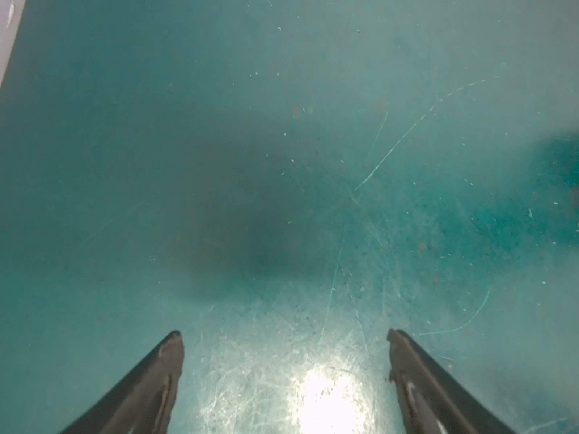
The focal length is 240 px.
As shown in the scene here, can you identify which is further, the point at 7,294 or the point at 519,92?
the point at 519,92

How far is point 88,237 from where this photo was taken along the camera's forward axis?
0.148 m

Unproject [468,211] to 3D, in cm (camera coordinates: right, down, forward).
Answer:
(12.5, -0.4, 17.2)

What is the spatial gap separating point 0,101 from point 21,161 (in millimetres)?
40

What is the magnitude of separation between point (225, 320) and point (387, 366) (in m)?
0.106

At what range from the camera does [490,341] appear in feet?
0.547

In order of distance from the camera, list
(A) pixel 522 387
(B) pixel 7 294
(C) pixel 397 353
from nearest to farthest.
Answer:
(C) pixel 397 353, (B) pixel 7 294, (A) pixel 522 387

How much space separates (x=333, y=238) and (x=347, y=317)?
4.8 cm

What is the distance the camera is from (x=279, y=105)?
16.5 centimetres

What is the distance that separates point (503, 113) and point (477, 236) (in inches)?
3.53

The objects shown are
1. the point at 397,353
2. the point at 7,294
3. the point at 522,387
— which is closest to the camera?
the point at 397,353

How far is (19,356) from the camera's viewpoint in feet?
0.459

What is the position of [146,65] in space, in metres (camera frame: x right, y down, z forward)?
(-0.096, -0.095, 0.159)

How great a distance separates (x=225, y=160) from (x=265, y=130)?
3.2 cm

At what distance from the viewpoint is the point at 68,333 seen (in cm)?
14.3

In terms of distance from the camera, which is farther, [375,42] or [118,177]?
[375,42]

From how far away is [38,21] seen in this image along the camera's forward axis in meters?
0.154

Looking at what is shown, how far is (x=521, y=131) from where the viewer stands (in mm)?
181

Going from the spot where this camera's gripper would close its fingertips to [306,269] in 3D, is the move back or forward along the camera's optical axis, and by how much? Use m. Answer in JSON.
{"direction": "forward", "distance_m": 0.063}

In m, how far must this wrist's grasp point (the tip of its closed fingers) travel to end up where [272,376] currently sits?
0.072

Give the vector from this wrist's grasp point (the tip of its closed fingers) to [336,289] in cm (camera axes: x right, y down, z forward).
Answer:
(3.2, -0.5, 6.4)

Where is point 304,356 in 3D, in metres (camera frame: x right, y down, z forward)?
(0.009, 0.081, 0.155)

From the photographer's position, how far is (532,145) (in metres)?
0.181

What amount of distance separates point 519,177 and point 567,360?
12.1 cm

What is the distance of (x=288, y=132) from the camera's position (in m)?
0.164

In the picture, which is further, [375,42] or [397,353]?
[375,42]

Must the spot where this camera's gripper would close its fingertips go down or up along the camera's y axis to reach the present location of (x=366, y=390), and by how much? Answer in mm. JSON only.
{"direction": "down", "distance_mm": 53}
